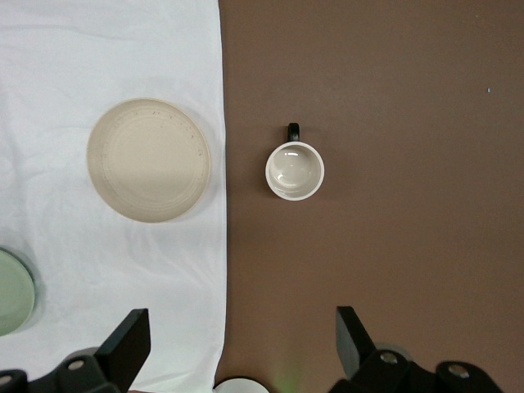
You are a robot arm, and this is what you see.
<question>How far left/right must the TCP travel to sit in line with the cup near x=295, y=165? (in centimetres) Round it. Use a full sentence.</question>
<answer>The lateral move that lines the hand up with the cup near x=295, y=165 is 7cm to the right.</answer>
<question>What is the projected distance from the fingertips to the cup near x=295, y=165 along the approach direction? (in centimetres) Round it. Use a full sentence.</question>
<answer>The forward offset of the cup near x=295, y=165 from the gripper's fingertips along the gripper's axis is 44cm.</answer>
<question>Which vertical way does the arm shift, in its camera's picture, to aim straight at the cup near x=295, y=165? Use a full sentence.</question>
<answer>Aiming the end effector at the cup near x=295, y=165 requires, in the camera image, a move up.</answer>
